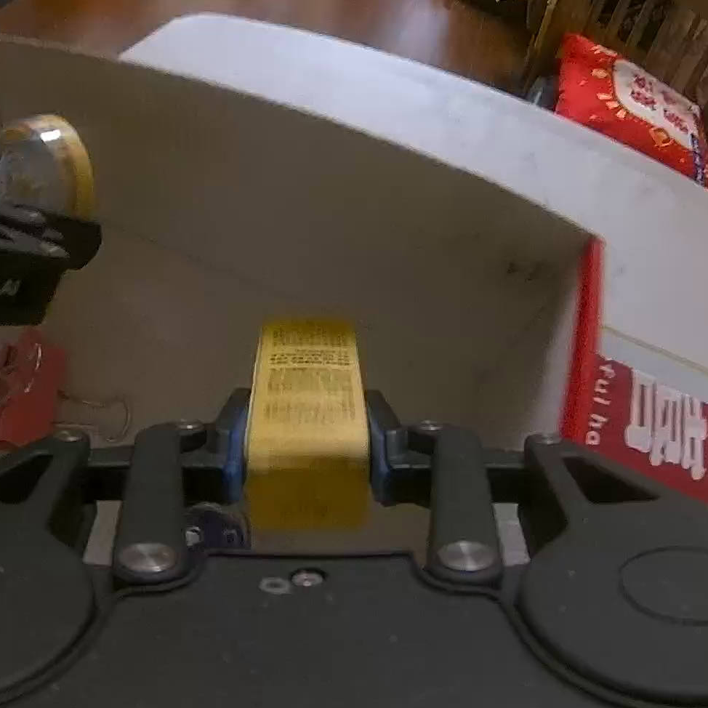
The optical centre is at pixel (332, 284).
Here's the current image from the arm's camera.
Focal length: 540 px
**Report x, y, z in cm for the red binder clip, relative to the camera, with axes x right, y down, z forward.**
(-12.3, 4.8, 20.2)

